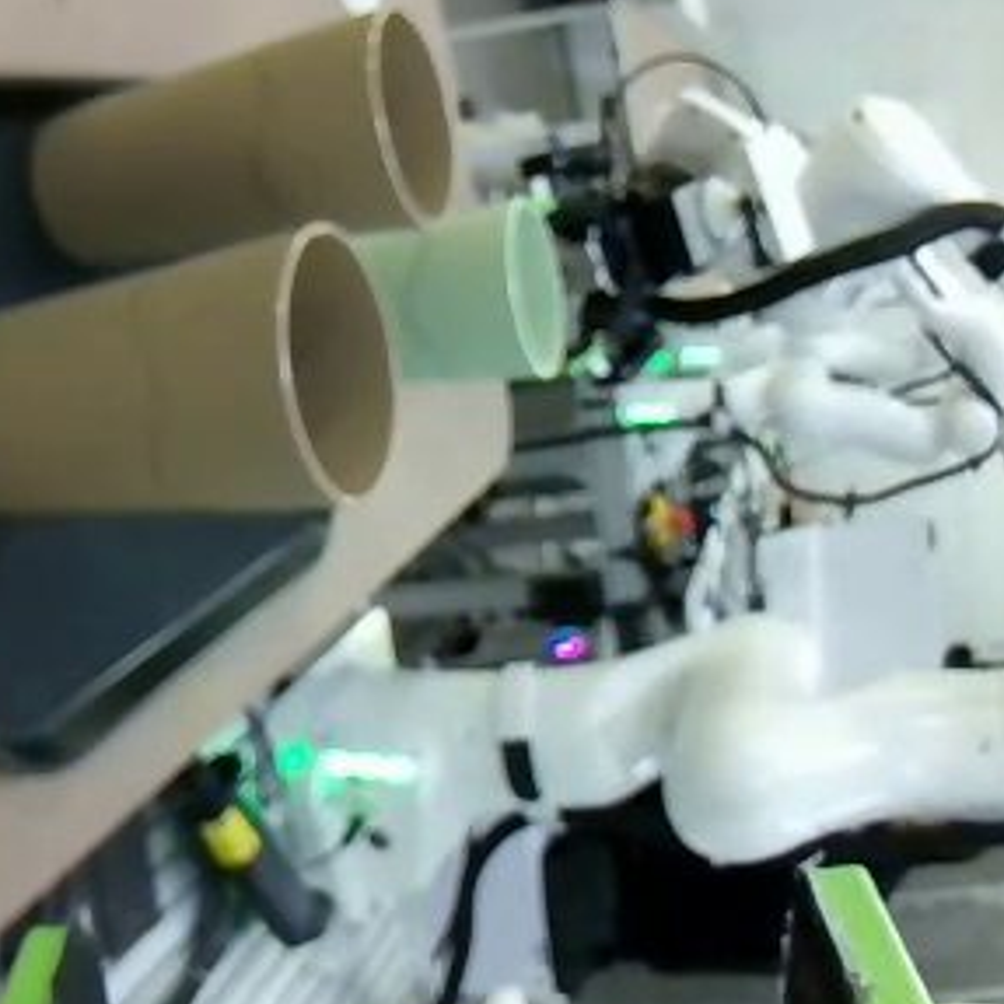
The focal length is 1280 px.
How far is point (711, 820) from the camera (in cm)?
87.1
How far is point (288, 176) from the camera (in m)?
0.450
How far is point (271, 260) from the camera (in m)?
0.356
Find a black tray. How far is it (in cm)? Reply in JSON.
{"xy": [54, 617], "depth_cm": 49.5}
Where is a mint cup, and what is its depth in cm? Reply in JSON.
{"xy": [467, 285], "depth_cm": 56.5}
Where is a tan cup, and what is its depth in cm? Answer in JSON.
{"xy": [320, 127], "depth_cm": 43.7}
